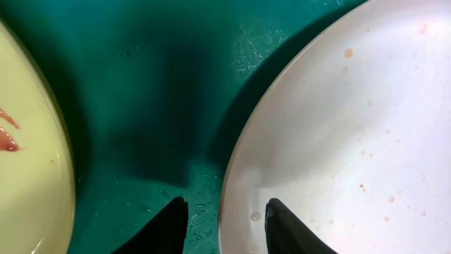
Give the two-axis move, ignoring depth, that centers the gripper on the white plate located at (342, 152). Use millimetres. No need to be exact. 51 mm right and 19 mm up, then it's aligned.
Along the gripper's forward direction, how far do the fingertips have left to the white plate located at (342, 152)? Use millimetres. No need to be exact. I'd say 14 mm.
